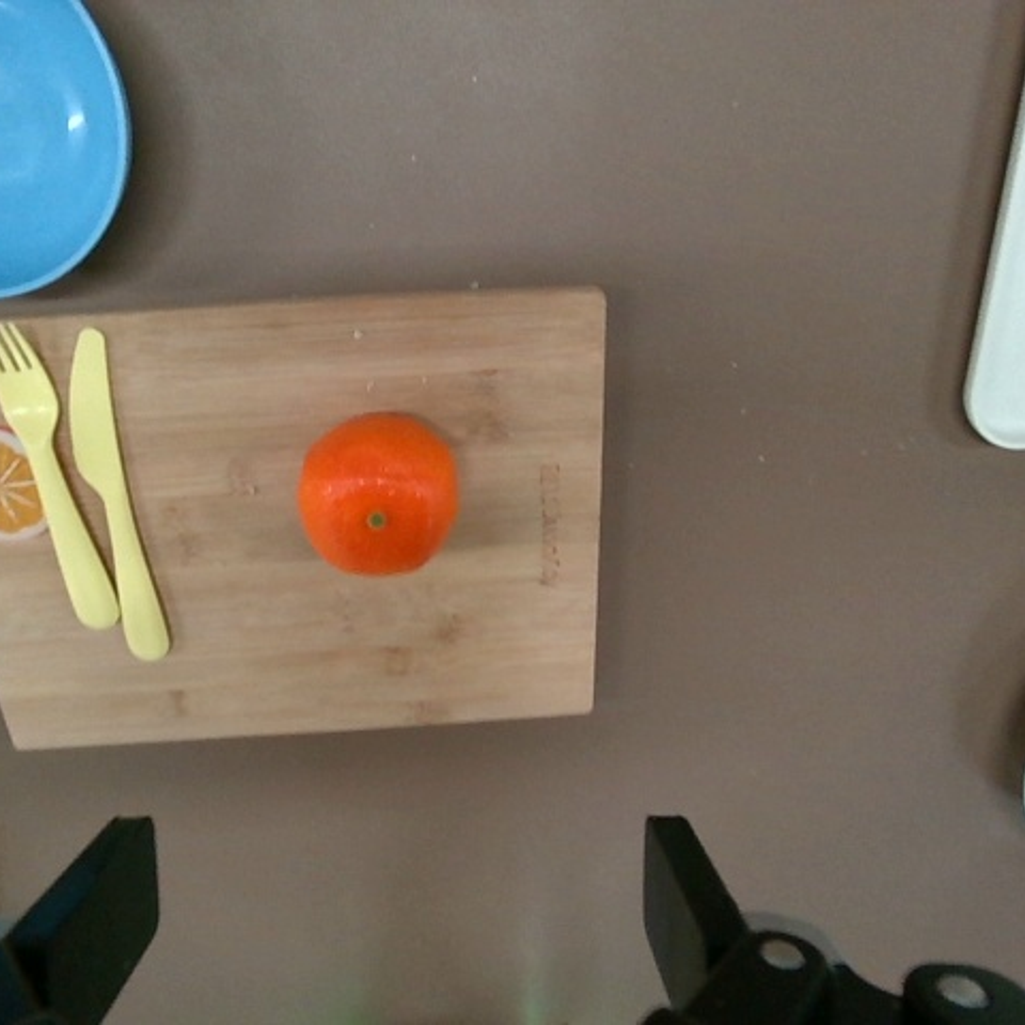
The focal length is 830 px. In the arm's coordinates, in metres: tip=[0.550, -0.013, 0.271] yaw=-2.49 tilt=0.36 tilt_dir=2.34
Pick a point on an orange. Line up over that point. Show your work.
Orange: at (379, 479)
Where the gripper would land: (406, 449)
Gap right in the picture ≈ -0.012 m
Gap up in the picture ≈ -0.009 m
Picture right, in the arm's axes = (cos(yaw), sin(yaw)) = (cos(-2.49), sin(-2.49)) = (-0.795, -0.606)
Picture up, in the arm's axes = (-sin(yaw), cos(yaw)) = (0.606, -0.795)
Move = gap right × picture right + gap up × picture up = -0.012 × (-0.795, -0.606) + (-0.009) × (0.606, -0.795) = (0.004, 0.014) m
Target = tip + move = (0.550, -0.013) + (0.004, 0.014) = (0.554, 0.001) m
Distance to move = √(0.004² + 0.014²) = 0.015 m
Lined up before moving (within 0.02 m)? 0.015 < 0.02, so yes
